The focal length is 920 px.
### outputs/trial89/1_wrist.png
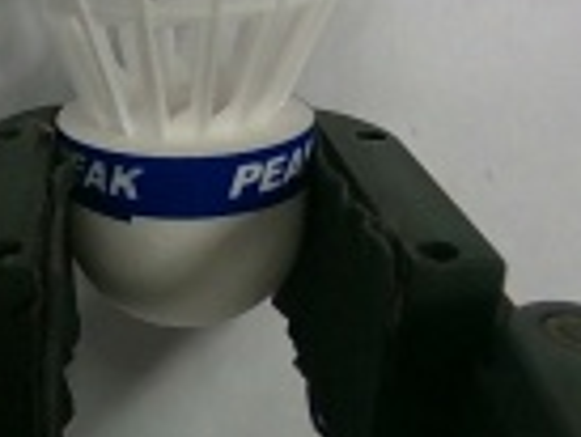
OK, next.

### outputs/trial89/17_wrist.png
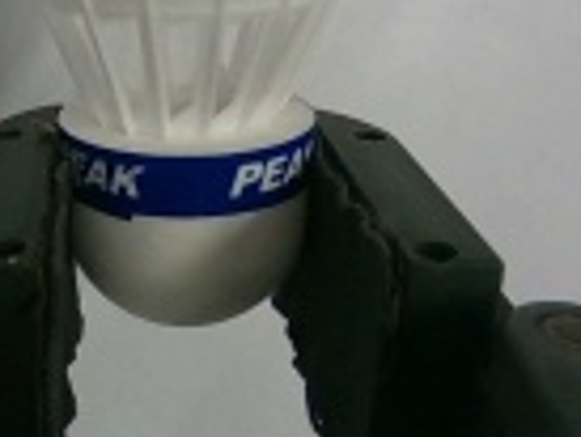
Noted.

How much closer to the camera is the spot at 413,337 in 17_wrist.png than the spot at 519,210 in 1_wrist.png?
5.3 centimetres
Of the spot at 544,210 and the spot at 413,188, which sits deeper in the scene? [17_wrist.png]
the spot at 544,210
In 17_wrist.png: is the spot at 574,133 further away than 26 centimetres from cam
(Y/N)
N
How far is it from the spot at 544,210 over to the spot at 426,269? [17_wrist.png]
around 10.5 centimetres
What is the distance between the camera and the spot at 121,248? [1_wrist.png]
around 8.0 centimetres
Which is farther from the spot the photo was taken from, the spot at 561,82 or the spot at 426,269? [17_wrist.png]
the spot at 561,82
